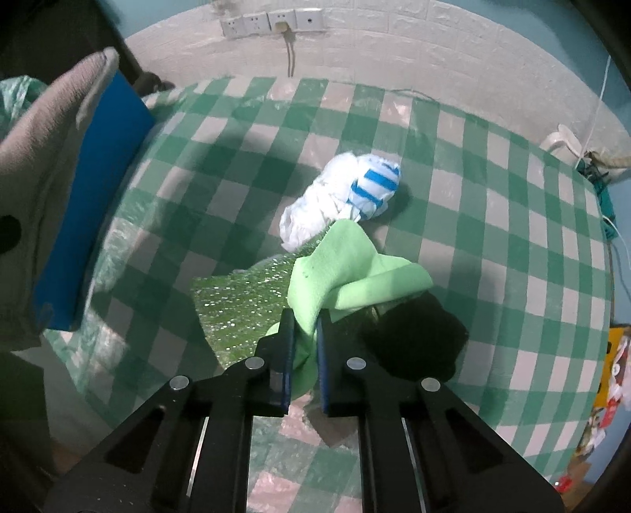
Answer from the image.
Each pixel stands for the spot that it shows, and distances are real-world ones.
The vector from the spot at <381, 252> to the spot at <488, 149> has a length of 168 mm.
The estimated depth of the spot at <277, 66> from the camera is 653 mm.
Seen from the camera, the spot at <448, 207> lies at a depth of 181 mm.
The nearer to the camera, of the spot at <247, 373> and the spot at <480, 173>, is the spot at <247, 373>.
